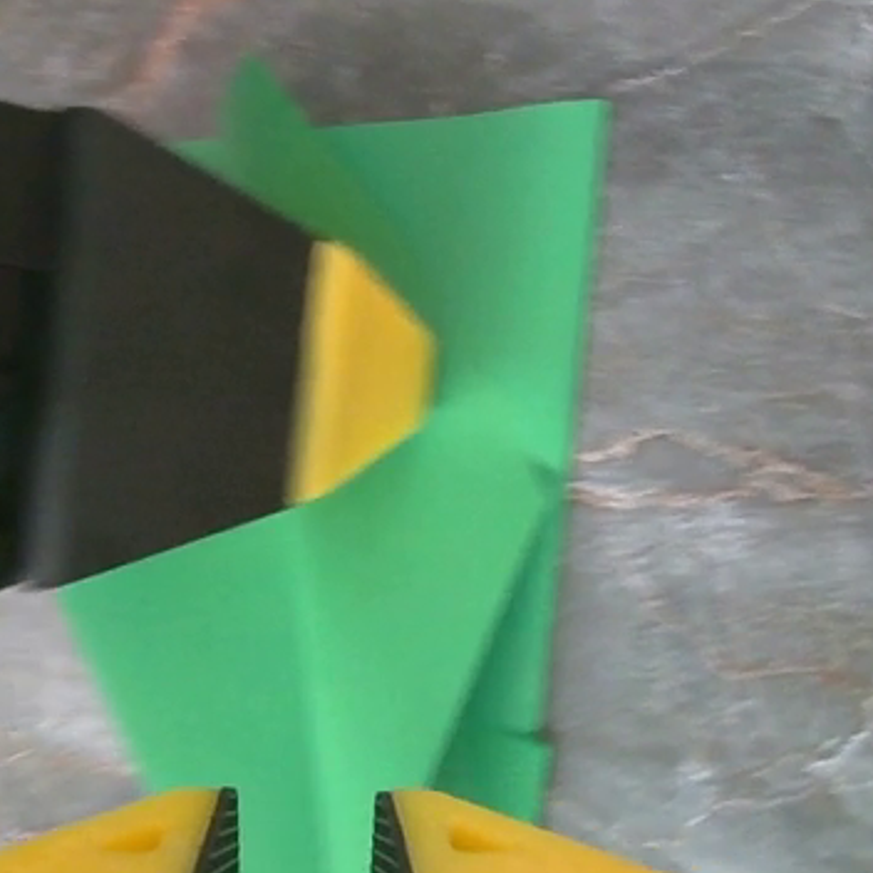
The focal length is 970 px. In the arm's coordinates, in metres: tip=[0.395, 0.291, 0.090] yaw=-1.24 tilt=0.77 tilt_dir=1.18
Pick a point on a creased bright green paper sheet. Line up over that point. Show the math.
Creased bright green paper sheet: at (341, 648)
Spot straight below the gripper: (570, 702)
Error right in the image ≈ -0.042 m
Error up in the image ≈ 0.005 m
Image right, in the arm's axes = (cos(yaw), sin(yaw)) = (cos(-1.24), sin(-1.24)) = (0.325, -0.946)
Image up, in the arm's axes = (-sin(yaw), cos(yaw)) = (0.946, 0.325)
Move = error right × image right + error up × image up = -0.042 × (0.325, -0.946) + 0.005 × (0.946, 0.325) = (-0.009, 0.041) m
Goal = tip + move = (0.395, 0.291) + (-0.009, 0.041) = (0.386, 0.332) m
Length of the move = √((-0.009)² + 0.041²) = 0.042 m
Lined up to begin with (within 0.02 m)? 0.042 ≥ 0.02, so no
